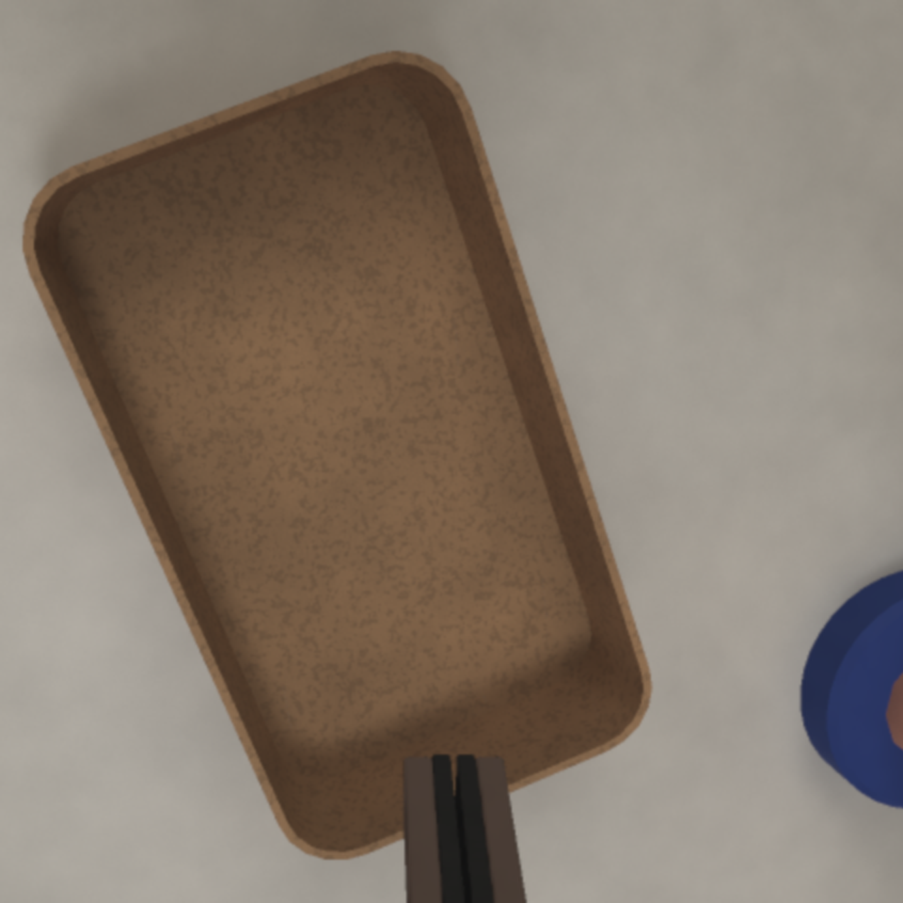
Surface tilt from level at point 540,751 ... 90 degrees
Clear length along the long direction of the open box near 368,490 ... 21.3 cm
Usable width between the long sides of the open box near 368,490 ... 11.8 cm
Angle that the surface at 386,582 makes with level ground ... 0 degrees
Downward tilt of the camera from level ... 71 degrees
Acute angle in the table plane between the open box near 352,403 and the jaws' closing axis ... 70 degrees
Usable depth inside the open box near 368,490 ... 4.4 cm
